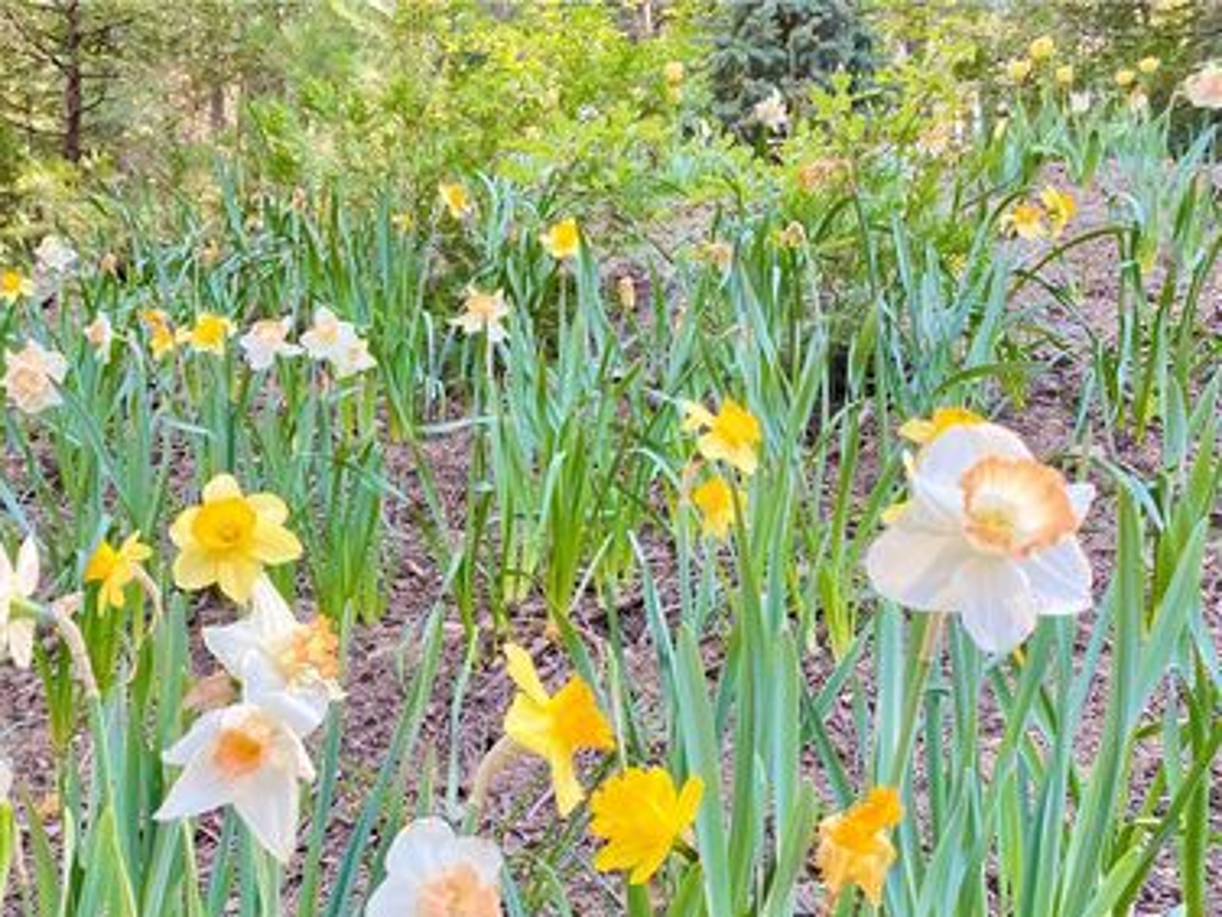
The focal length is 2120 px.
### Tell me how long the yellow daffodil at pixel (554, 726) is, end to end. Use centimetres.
About 8.0 centimeters.

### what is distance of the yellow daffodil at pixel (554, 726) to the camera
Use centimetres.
100.7 centimeters.

